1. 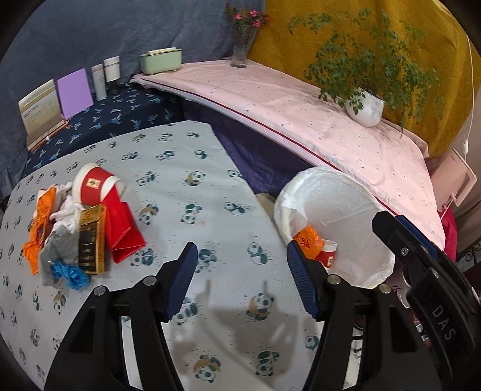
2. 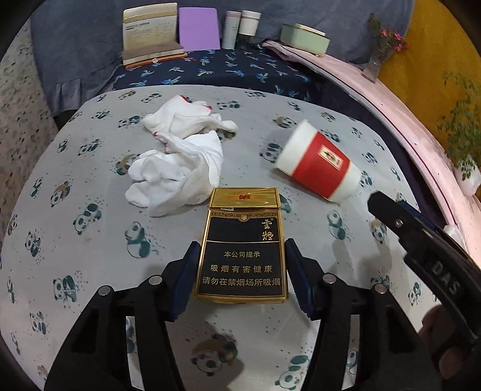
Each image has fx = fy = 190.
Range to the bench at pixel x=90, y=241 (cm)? 12.1 cm
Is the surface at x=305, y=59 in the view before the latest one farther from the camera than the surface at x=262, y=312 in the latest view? yes
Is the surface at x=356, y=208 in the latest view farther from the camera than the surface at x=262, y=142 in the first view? no
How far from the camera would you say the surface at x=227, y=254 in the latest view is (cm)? 11.5 cm
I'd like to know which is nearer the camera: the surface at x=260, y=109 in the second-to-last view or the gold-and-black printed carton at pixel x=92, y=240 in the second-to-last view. the gold-and-black printed carton at pixel x=92, y=240 in the second-to-last view
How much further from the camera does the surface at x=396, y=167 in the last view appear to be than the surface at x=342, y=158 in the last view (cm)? 9.8 cm
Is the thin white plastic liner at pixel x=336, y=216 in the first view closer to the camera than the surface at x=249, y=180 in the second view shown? no
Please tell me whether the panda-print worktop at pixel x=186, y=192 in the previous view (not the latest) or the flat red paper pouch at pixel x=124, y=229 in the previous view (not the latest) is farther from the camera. the panda-print worktop
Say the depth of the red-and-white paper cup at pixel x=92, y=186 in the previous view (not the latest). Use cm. 22.4 cm
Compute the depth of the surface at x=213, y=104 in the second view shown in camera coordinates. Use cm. 25.9 cm
